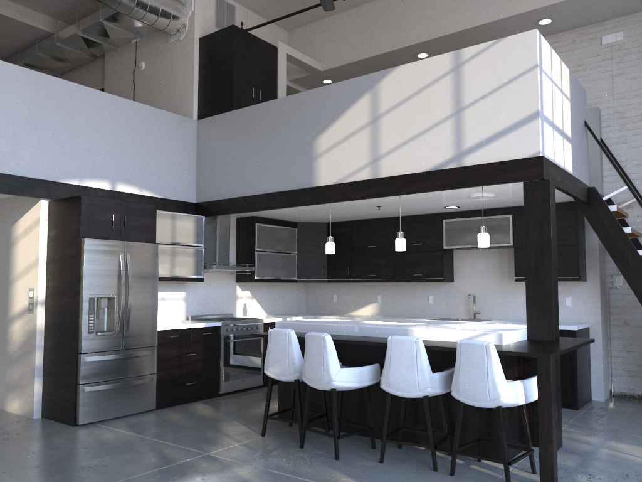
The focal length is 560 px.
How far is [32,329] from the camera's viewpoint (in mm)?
5627

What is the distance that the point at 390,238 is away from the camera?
7.76m

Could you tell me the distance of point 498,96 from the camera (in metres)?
4.90

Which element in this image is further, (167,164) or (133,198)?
(167,164)

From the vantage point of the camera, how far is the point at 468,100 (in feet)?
16.6

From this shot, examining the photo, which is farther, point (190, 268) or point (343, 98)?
point (190, 268)

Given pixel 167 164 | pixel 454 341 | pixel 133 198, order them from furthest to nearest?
1. pixel 167 164
2. pixel 133 198
3. pixel 454 341

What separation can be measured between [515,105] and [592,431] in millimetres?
3001

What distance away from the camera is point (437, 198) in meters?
6.13

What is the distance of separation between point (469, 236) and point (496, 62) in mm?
2627

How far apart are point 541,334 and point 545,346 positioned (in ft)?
1.62

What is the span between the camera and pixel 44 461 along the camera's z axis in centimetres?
417

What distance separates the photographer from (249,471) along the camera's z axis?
13.0 ft

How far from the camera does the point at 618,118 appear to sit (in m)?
6.78

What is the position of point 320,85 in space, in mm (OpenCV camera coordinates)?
(-5, -2698, 9125)

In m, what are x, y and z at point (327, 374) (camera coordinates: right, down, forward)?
(0.05, 0.96, 4.29)

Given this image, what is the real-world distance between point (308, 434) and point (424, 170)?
8.72ft

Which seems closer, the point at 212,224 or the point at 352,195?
the point at 352,195

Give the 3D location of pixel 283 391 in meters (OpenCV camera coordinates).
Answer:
(-0.37, 1.39, 5.45)

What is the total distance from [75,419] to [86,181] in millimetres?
2486

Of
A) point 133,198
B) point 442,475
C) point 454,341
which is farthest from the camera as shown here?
point 133,198

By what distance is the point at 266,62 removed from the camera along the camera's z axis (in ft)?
24.7

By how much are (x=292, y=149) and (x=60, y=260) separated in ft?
8.87
